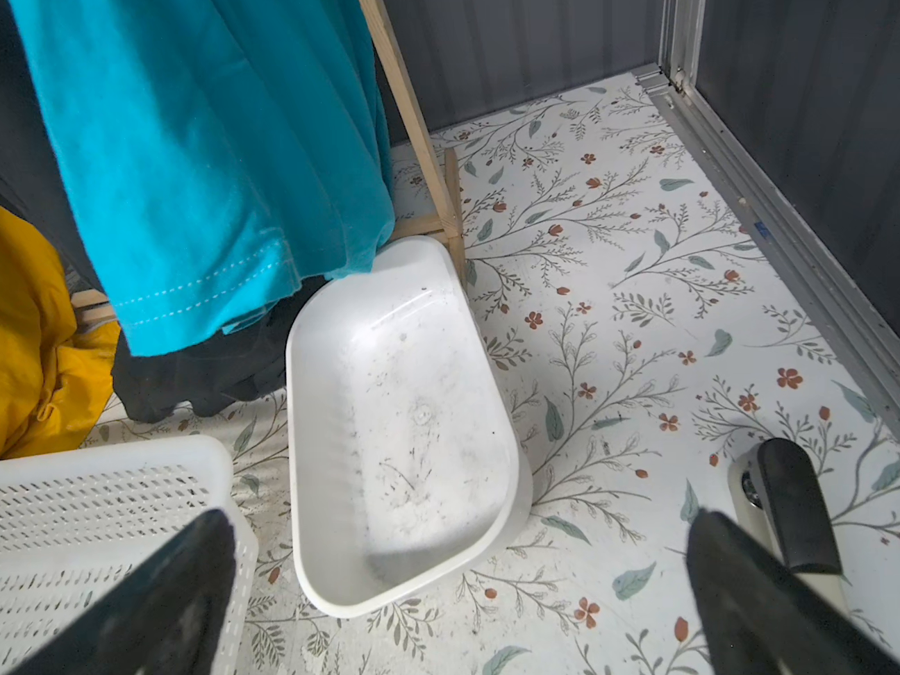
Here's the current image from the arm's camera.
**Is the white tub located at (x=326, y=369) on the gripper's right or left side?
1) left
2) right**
1

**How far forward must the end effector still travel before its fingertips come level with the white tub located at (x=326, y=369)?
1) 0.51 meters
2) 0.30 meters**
2

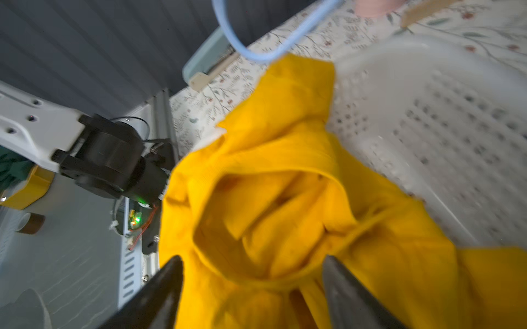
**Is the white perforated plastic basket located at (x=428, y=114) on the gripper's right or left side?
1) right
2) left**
1

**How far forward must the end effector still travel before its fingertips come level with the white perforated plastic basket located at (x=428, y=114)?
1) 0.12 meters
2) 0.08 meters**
1

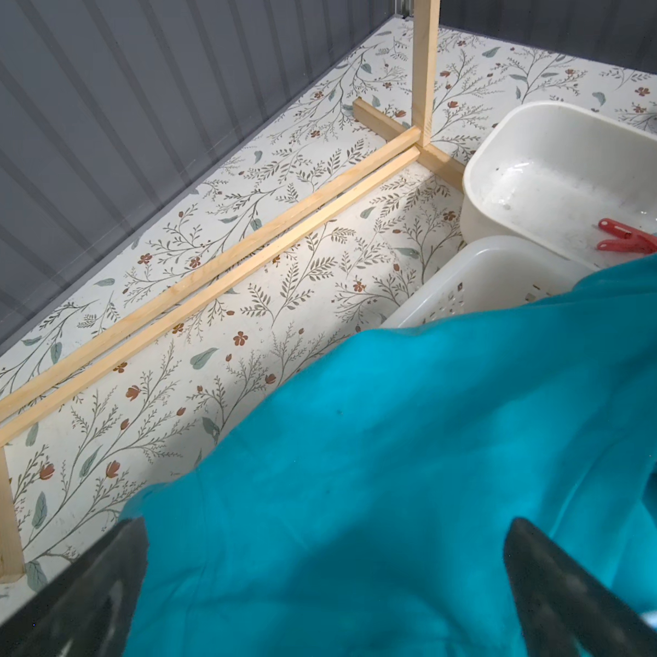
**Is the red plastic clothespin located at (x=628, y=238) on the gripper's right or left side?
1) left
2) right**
2

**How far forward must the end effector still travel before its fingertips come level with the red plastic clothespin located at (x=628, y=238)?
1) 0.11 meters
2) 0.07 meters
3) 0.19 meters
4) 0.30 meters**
4

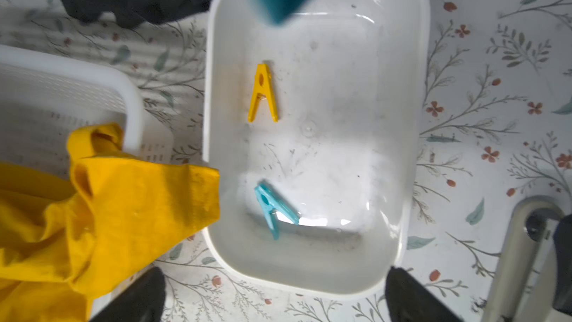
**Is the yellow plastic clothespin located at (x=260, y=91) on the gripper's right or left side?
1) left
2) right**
1

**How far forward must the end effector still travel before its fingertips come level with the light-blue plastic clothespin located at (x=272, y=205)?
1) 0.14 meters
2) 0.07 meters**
1

